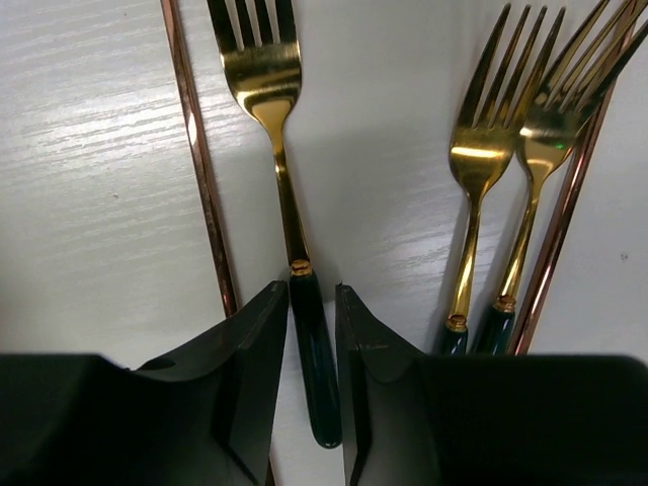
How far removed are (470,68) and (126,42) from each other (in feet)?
0.357

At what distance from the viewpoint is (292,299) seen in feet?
0.491

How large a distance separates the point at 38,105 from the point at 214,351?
0.333 ft

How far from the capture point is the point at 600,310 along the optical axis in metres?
0.171

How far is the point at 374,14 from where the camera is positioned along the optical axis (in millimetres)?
122

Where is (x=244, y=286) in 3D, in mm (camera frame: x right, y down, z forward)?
(-30, 15, 150)

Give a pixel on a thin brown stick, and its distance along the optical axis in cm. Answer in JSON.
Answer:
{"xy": [199, 163], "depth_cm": 13.2}

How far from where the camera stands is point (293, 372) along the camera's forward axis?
0.547 ft

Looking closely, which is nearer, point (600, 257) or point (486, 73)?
point (486, 73)

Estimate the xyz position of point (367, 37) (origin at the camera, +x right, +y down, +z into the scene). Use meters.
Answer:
(0.014, -0.066, 0.124)

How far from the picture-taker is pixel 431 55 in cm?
12.8

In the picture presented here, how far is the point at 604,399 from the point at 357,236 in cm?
11.8

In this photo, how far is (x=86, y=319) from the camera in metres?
0.149

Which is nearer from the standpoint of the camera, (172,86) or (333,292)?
(172,86)

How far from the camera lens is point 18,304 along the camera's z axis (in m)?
0.144

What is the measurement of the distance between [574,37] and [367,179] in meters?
0.082

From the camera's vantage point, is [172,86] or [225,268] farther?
[225,268]

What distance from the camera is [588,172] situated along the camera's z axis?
148 millimetres
